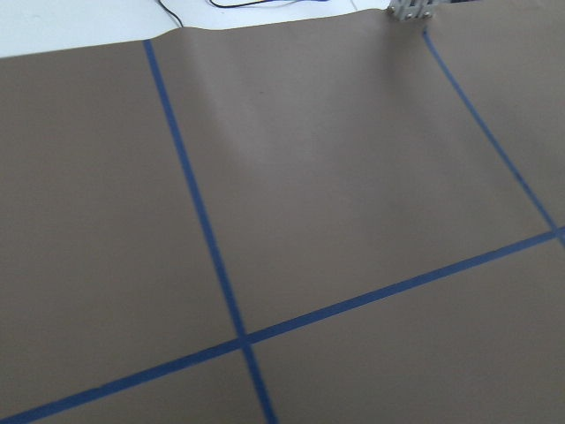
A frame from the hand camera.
<question>Range to pixel (485, 246)? Use m. Reply in plain English.</question>
<answer>Roughly 0.473 m from the viewpoint.</answer>
<question>From where this photo was taken, how far away is pixel (306, 218)? Use m. Reply in plain English.</question>
<answer>About 0.455 m from the camera.</answer>
<question>What distance separates pixel (79, 170) from the camera? Use m. Reply in plain English.</question>
<answer>Roughly 0.441 m from the viewpoint.</answer>
<question>Can you tell if pixel (550, 260) is more than 0.68 m away from the camera?</question>
<answer>no</answer>
<question>How much distance separates the camera from pixel (85, 240)? Use m. Reply in plain English.</question>
<answer>Looks like 0.409 m.</answer>
<question>I want to know how far pixel (492, 64) is from the camera. Use m. Reply in plain English.</question>
<answer>Roughly 0.613 m from the viewpoint.</answer>
<question>Say the depth of pixel (280, 323). Use m. Reply in plain English.</question>
<answer>Looks like 0.401 m.</answer>
<question>Can you measure pixel (280, 323) to pixel (550, 260)? Use m. Reply in plain English.</question>
<answer>I'd say 0.328 m.</answer>
